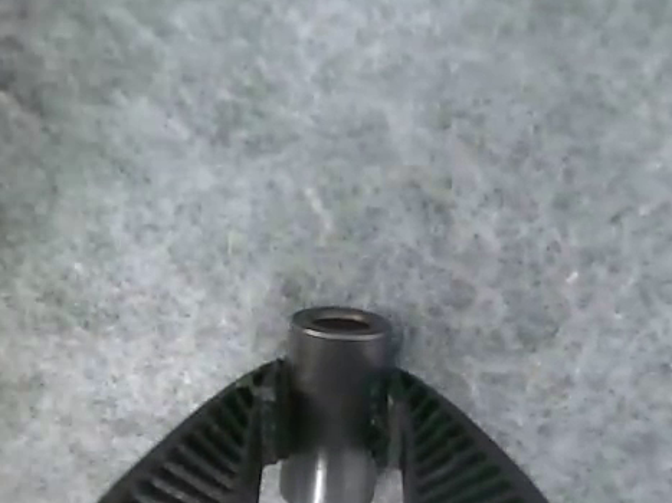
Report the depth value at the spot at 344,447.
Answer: approximately 0.112 meters
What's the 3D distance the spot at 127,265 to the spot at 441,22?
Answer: approximately 0.072 meters
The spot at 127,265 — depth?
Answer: approximately 0.125 meters
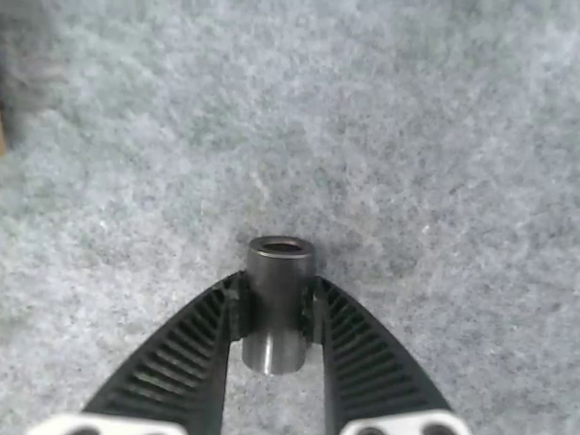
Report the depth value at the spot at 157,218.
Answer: approximately 0.126 meters
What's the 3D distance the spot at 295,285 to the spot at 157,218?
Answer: approximately 0.045 meters
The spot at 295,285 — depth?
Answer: approximately 0.114 meters
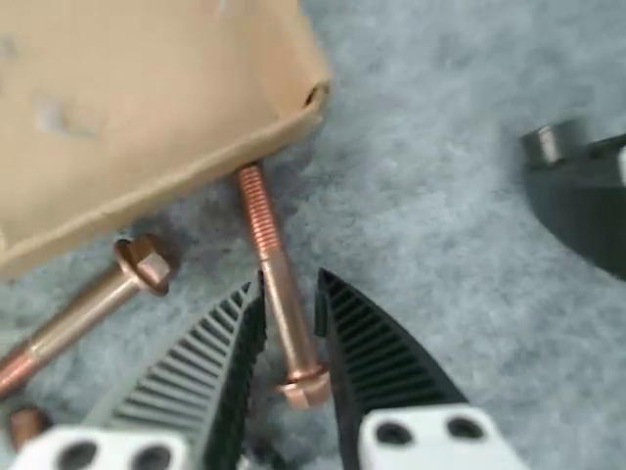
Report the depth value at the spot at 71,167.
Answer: approximately 0.154 meters
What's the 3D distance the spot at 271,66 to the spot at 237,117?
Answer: approximately 0.022 meters
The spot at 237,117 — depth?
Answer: approximately 0.153 meters
